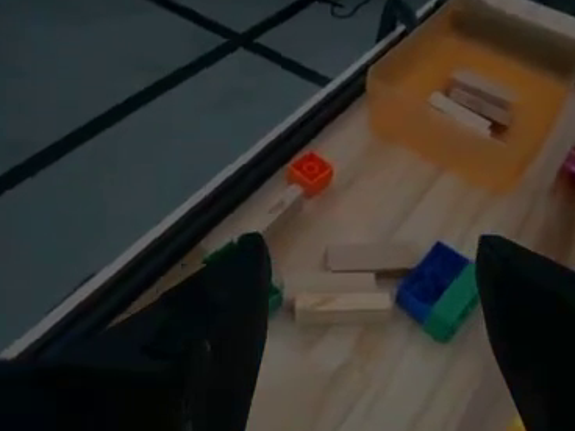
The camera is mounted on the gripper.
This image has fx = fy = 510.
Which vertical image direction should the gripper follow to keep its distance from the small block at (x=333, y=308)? up
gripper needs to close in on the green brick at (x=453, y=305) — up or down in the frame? down
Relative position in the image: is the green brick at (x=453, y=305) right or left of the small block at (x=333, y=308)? right
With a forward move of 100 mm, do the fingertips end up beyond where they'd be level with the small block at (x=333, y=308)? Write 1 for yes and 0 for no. 0
